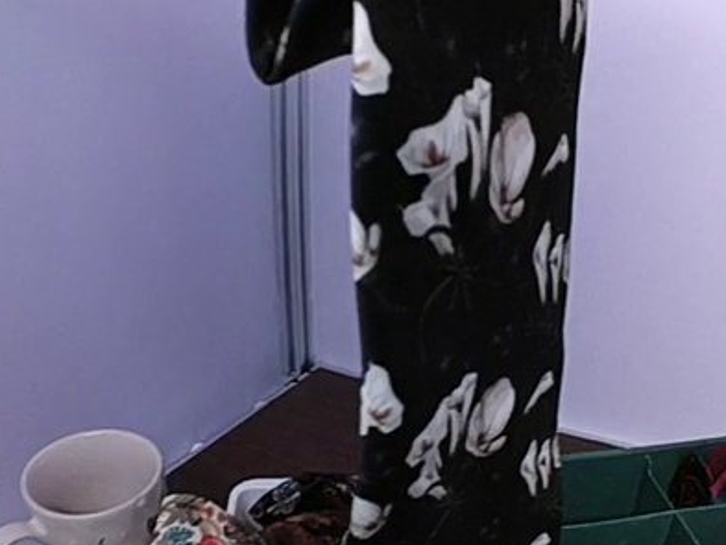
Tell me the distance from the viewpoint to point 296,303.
79.8 cm
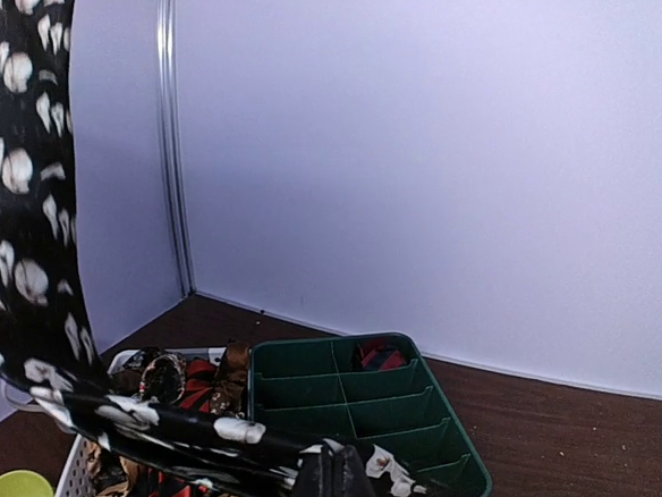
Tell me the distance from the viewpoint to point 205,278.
86.9 cm
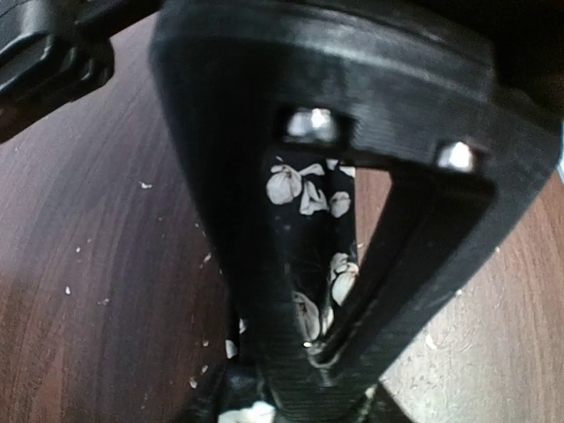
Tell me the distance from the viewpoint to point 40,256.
12.3 cm
